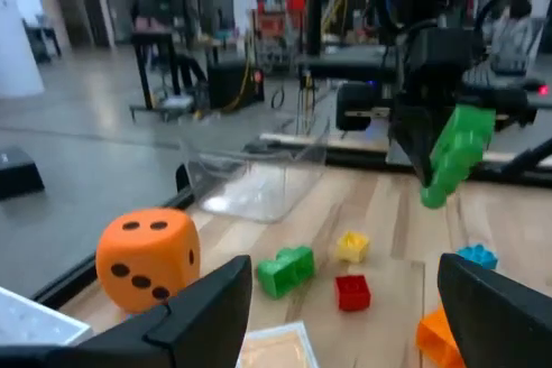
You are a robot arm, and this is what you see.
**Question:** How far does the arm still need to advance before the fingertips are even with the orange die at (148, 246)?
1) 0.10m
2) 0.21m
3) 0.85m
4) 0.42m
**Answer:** 2

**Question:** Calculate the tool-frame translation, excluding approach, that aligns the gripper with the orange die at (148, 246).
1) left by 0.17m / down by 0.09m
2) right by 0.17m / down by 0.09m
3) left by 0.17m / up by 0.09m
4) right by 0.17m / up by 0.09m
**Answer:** 1

